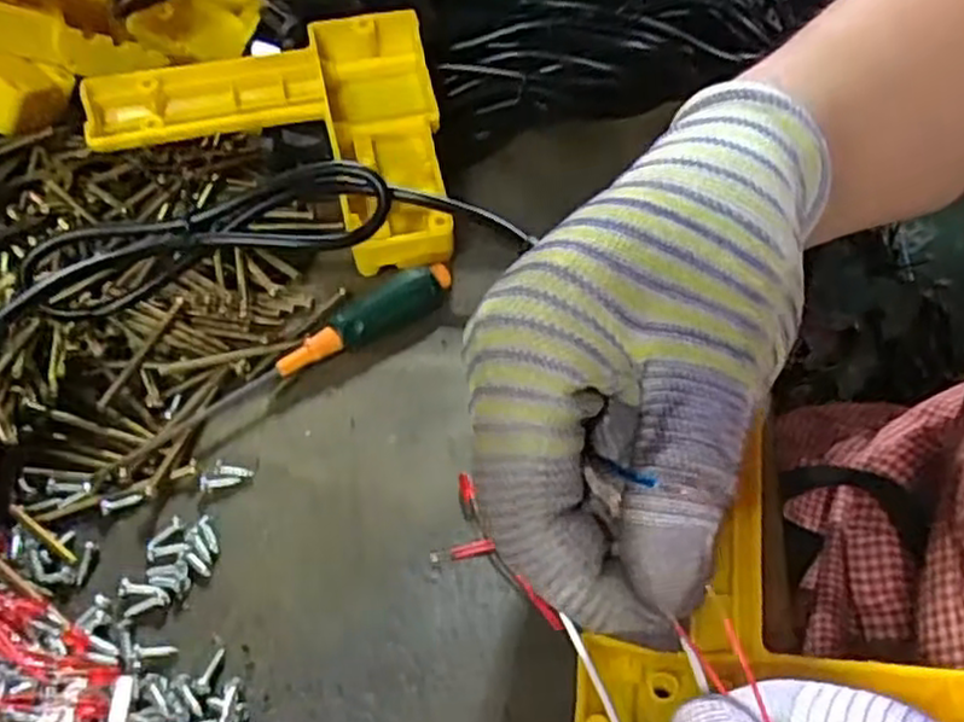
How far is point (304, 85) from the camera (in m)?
0.330
